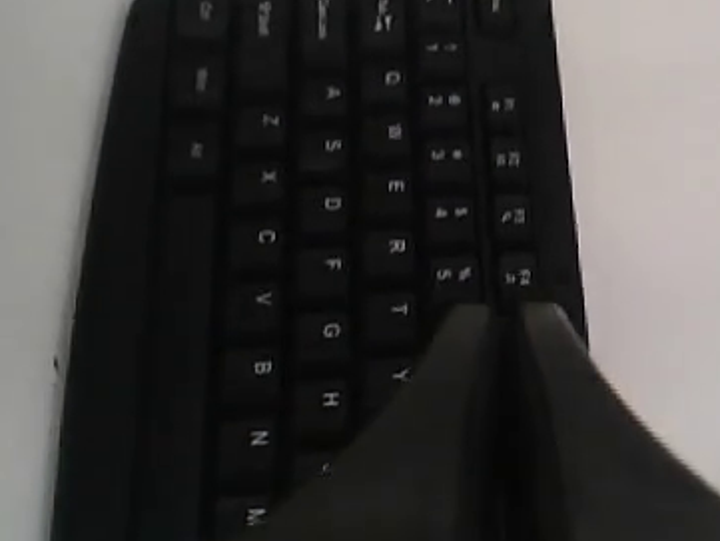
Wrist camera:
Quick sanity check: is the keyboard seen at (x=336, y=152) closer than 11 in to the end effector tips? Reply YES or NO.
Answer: YES
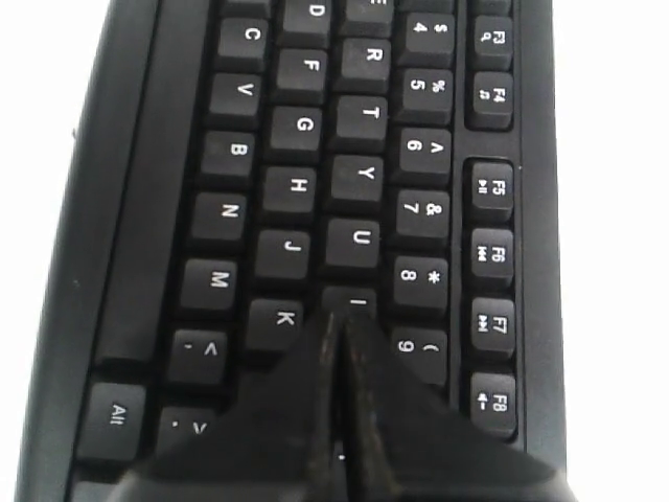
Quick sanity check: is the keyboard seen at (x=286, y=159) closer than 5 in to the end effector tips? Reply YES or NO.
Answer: YES
